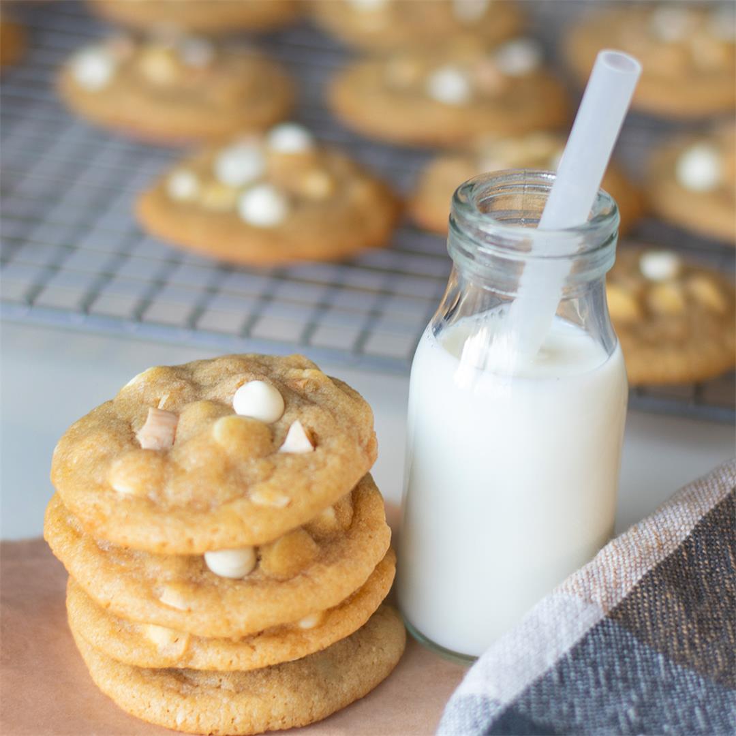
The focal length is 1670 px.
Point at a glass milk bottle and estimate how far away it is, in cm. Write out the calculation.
Location: (508, 421)
Opposite edges: (471, 656), (544, 174)
Size in the image = √((544 − 471)² + (656 − 174)²) = 487 px
Physical size ≈ 13.4 cm
Depth = focal length × physical size ÷ size in the image = 1670 × 13.4 ÷ 487 = 46.0 cm
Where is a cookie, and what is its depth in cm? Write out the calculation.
Location: (232, 572)
Opposite edges: (76, 581), (386, 552)
Size in the image = √((386 − 76)² + (581 − 552)²) = 311 px
Physical size ≈ 8.0 cm
Depth = focal length × physical size ÷ size in the image = 1670 × 8.0 ÷ 311 = 43.0 cm
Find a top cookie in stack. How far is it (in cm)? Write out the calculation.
Location: (215, 454)
Opposite edges: (54, 484), (371, 424)
Size in the image = √((371 − 54)² + (484 − 424)²) = 323 px
Physical size ≈ 8.4 cm
Depth = focal length × physical size ÷ size in the image = 1670 × 8.4 ÷ 323 = 43.4 cm
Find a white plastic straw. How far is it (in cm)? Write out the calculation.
Location: (572, 193)
Opposite edges: (520, 350), (621, 52)
Size in the image = √((621 − 520)² + (350 − 52)²) = 315 px
Physical size ≈ 8.2 cm
Depth = focal length × physical size ÷ size in the image = 1670 × 8.2 ÷ 315 = 43.5 cm
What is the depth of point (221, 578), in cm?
42.8
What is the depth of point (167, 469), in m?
0.428
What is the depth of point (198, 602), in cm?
42.0
